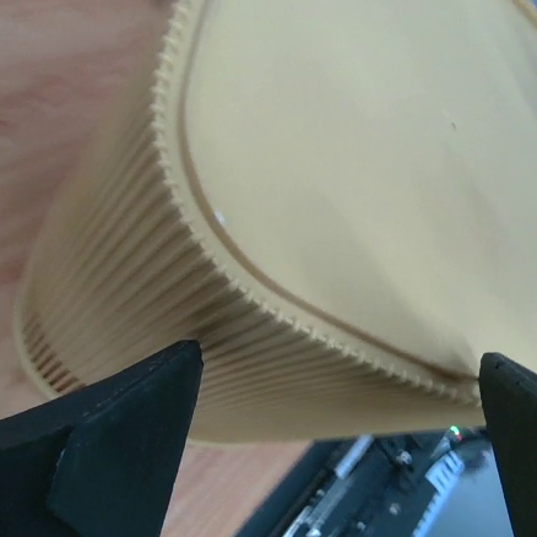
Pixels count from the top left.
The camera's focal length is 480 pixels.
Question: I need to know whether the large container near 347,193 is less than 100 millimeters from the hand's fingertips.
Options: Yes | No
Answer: Yes

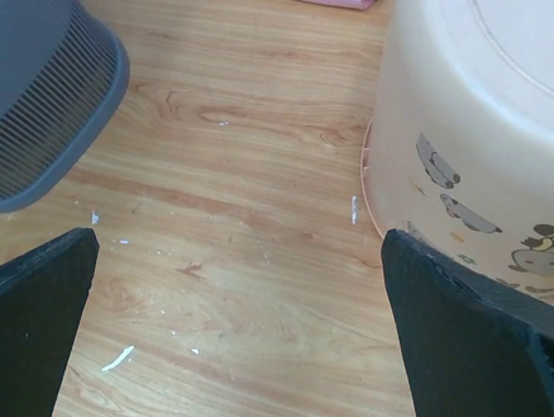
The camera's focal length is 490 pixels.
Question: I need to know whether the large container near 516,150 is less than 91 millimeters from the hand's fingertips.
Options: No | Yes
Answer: No

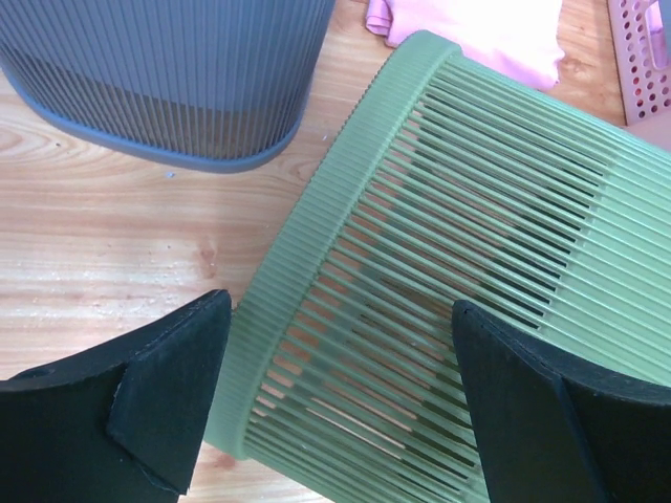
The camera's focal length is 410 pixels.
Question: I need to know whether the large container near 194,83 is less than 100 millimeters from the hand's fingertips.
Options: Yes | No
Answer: No

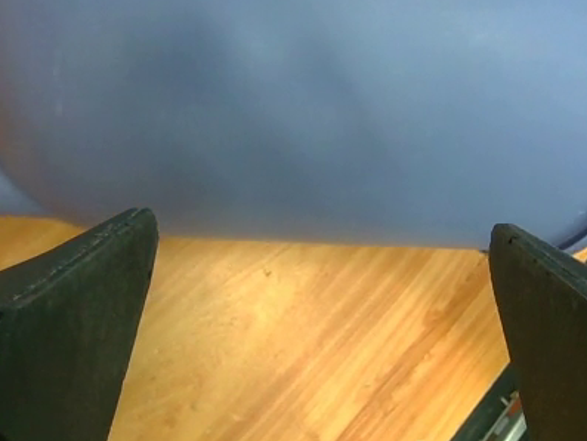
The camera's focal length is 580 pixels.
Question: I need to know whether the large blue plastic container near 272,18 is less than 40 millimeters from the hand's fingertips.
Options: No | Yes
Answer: No

